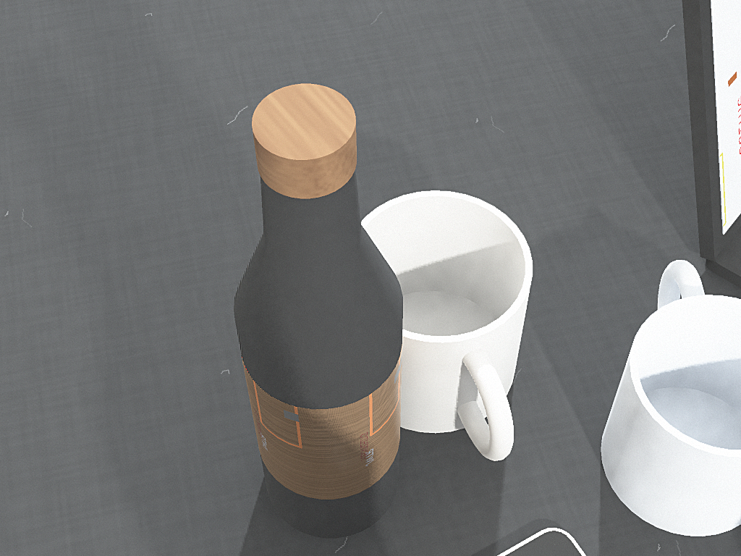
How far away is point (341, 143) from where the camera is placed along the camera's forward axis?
32.6 centimetres

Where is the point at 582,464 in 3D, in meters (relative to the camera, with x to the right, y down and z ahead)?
(0.096, 0.084, 0.521)

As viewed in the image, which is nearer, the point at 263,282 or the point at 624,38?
the point at 263,282

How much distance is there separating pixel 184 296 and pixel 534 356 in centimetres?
17.6

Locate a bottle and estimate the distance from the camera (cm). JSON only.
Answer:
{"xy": [320, 323], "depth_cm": 37.7}

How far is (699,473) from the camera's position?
45.5 centimetres

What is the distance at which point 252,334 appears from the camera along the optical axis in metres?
0.392

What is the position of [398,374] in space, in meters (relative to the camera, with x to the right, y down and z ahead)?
(0.010, 0.036, 0.429)

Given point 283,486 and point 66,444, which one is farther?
point 66,444

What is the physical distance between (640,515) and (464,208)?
0.510 ft

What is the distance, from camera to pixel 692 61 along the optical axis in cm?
49.8

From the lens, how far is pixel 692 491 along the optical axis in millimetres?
468

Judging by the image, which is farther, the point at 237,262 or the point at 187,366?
the point at 237,262

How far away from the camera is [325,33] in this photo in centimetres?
68.7

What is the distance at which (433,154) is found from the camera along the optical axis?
0.631 m

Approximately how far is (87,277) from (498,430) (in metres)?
0.236

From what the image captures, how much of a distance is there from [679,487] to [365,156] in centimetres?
25.6

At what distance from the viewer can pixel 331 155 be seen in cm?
32.4
